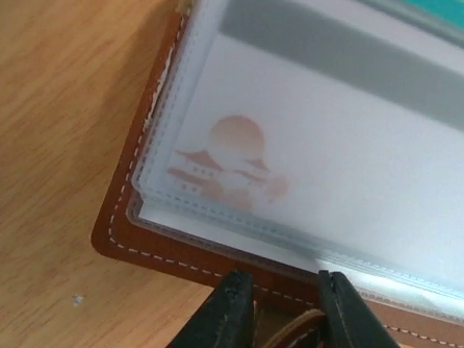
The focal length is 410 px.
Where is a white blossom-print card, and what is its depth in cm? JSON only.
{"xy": [314, 134], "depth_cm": 9.3}
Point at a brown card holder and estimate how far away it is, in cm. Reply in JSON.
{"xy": [284, 289], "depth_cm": 10.0}
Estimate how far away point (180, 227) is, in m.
0.10
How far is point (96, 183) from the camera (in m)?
0.11
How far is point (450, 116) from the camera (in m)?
0.10
